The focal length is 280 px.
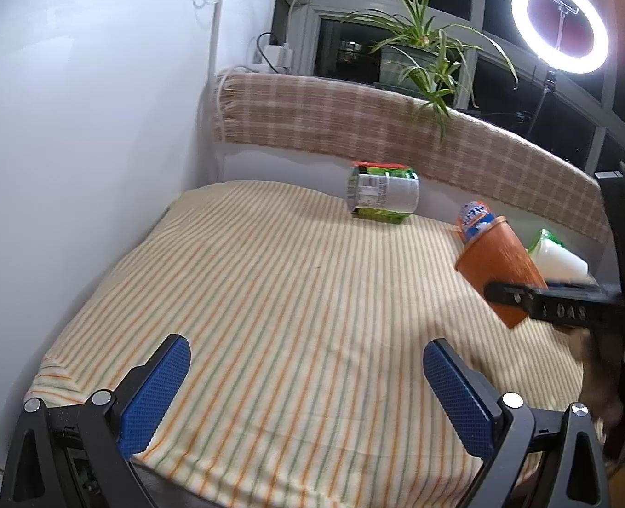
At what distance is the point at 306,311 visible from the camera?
0.255 meters

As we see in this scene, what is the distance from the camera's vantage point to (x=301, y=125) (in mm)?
461

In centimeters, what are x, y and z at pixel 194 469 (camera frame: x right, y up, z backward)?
(-7.0, -13.0, -12.3)

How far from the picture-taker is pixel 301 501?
117mm

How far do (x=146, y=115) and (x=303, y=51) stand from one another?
36.72 inches

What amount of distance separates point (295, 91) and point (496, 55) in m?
1.097

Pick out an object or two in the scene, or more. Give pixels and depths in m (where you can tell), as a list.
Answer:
- potted plant [418, 60]
- checked blanket [349, 110]: 0.433 m
- green-and-white can [383, 192]: 0.395 m
- glowing ring light [559, 20]

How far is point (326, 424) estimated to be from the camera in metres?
0.169

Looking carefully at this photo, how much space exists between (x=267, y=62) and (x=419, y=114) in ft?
1.199

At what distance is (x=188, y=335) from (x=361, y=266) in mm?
204

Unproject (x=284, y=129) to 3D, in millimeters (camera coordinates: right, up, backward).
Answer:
(-49, 222, -469)

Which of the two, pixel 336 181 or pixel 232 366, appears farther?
pixel 336 181

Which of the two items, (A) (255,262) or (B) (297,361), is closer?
(B) (297,361)

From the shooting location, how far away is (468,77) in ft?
2.940

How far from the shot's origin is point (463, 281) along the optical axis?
13.02 inches

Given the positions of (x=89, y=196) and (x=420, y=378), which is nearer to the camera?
(x=420, y=378)

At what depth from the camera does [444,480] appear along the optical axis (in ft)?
0.436

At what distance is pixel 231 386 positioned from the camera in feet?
0.593
